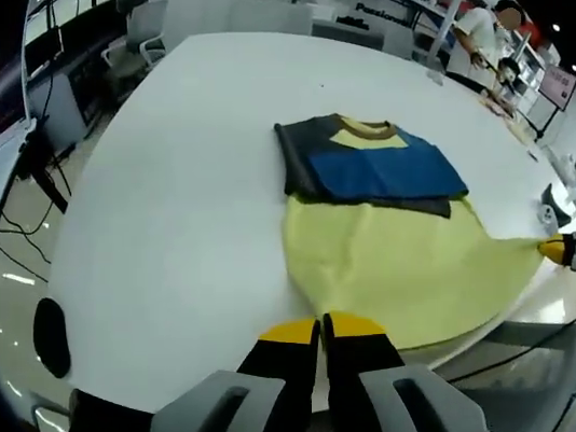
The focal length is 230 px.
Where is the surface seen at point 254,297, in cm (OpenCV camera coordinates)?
(-3.6, 8.3, 22.1)

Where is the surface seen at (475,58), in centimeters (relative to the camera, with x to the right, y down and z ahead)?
(111.7, -97.7, 77.9)

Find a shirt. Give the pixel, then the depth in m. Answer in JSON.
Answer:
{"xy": [389, 235], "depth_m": 0.279}

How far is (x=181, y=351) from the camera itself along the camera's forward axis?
18.0 cm

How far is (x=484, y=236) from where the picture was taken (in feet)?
0.981

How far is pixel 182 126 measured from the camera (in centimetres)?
35.0

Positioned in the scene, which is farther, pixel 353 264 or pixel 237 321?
pixel 353 264

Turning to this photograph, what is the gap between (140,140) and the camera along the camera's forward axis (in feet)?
1.066

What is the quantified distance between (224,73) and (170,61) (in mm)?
253

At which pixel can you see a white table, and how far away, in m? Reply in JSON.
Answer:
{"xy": [195, 170], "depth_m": 0.301}

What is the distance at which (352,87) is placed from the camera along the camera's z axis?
0.514 m

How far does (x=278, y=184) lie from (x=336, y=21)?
220.2 cm

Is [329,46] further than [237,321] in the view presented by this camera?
Yes

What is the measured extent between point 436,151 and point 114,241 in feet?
1.912

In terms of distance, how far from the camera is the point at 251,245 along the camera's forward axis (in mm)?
253

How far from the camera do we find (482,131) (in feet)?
1.896

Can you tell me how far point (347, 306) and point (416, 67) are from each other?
1246 mm

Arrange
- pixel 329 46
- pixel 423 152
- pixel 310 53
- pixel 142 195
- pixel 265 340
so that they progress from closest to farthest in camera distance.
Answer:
1. pixel 265 340
2. pixel 142 195
3. pixel 423 152
4. pixel 310 53
5. pixel 329 46

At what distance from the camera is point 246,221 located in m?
0.268
